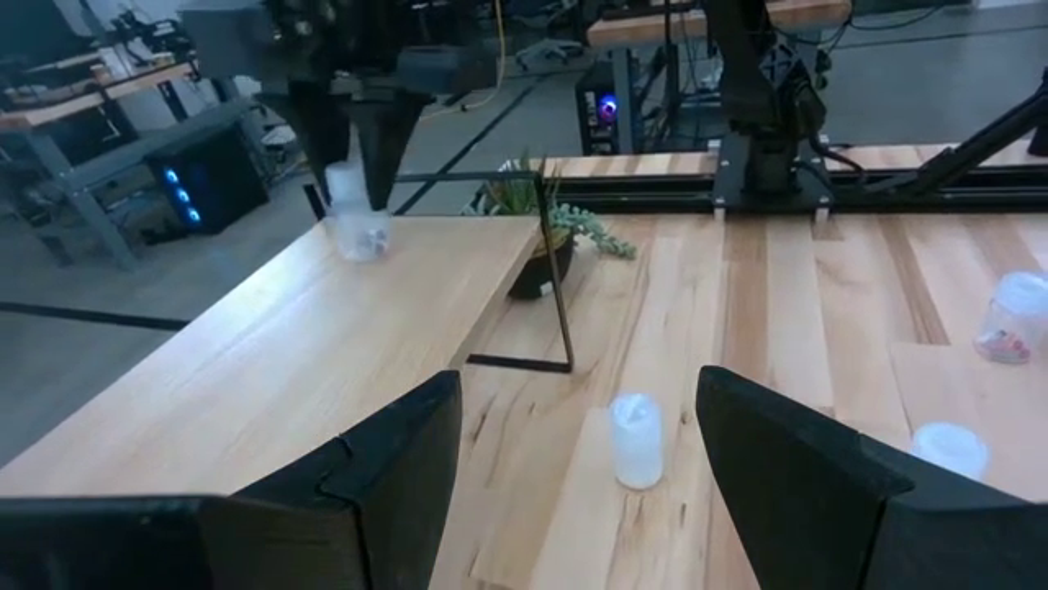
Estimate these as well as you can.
A gripper sweeps horizontally across the image from the right edge to the left edge. Which does it pass first, the chunky white bottle at column 634, row 408 or the translucent bottle at column 357, row 222? -> the chunky white bottle
Is a leftward move in the image the correct choice for getting from the chunky white bottle at column 634, row 408 to the translucent bottle at column 357, row 222? -> yes
If the robot collected items in top-down order as shown in the photo, which of the translucent bottle at column 357, row 222 or the chunky white bottle at column 634, row 408 would be collected later? -> the chunky white bottle
